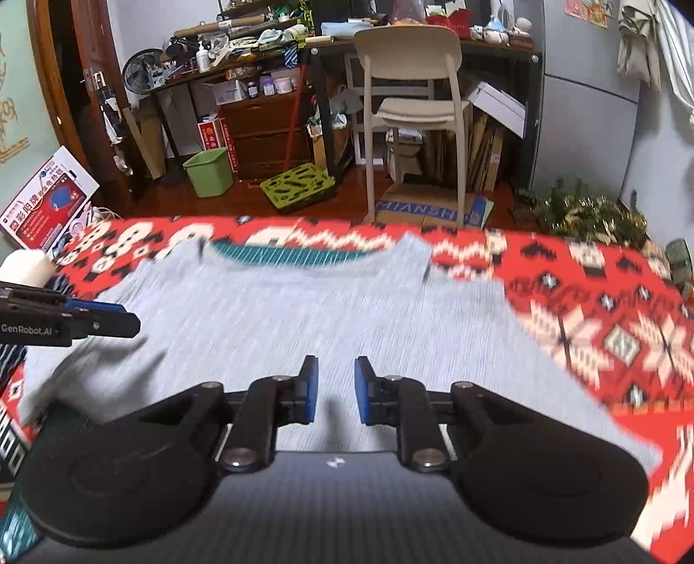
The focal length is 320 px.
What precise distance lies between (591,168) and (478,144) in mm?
548

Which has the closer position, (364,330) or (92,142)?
(364,330)

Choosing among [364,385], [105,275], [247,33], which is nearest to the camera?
[364,385]

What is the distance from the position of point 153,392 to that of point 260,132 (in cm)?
161.9

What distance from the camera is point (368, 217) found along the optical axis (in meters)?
1.27

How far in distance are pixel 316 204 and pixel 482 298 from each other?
1259mm

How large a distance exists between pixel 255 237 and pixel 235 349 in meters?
0.17

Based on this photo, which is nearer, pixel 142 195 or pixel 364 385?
pixel 364 385

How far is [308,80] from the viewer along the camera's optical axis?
1334 millimetres

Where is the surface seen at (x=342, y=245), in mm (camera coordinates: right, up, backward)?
(8, 41, -338)

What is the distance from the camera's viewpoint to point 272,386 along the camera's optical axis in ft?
0.29

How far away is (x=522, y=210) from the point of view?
116.9cm

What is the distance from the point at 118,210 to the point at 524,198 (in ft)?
7.37

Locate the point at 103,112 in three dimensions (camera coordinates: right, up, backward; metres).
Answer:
(-1.335, 0.999, -1.302)

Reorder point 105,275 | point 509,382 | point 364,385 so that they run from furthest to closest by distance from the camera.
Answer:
point 105,275 → point 509,382 → point 364,385

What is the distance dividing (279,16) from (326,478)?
1981mm

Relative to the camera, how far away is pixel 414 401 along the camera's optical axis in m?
0.08

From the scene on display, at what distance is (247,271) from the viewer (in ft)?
0.98

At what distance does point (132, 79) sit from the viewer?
159.3 centimetres

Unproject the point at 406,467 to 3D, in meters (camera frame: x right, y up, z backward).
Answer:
(0.014, -0.035, -0.053)

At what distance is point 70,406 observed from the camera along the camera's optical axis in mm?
194

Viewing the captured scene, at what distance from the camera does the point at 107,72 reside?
1532 millimetres

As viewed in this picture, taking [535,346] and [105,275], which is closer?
[535,346]
